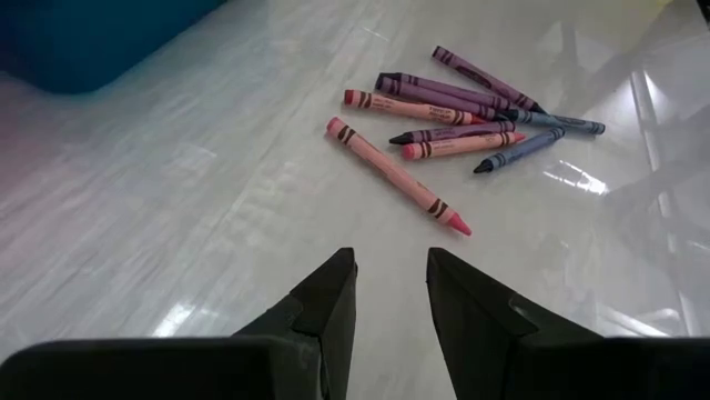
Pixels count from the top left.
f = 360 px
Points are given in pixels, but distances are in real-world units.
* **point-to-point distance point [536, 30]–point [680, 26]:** 29.3 centimeters.
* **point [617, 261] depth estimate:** 20.6 centimeters.
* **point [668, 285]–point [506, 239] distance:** 10.9 centimeters.
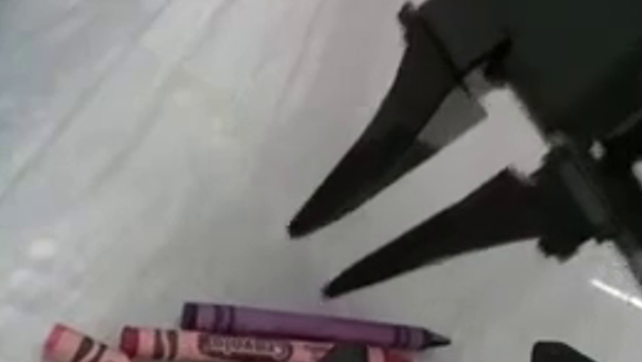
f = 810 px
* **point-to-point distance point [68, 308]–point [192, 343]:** 3.5 centimeters.
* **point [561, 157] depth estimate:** 21.2 centimeters.
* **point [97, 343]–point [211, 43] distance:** 14.9 centimeters.
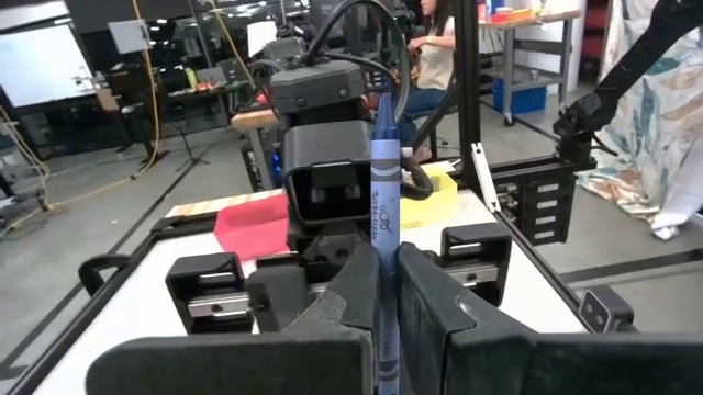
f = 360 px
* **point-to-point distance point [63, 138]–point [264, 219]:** 503.0 centimeters.
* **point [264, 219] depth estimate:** 74.1 centimeters.
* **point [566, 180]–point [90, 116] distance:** 515.9 centimeters.
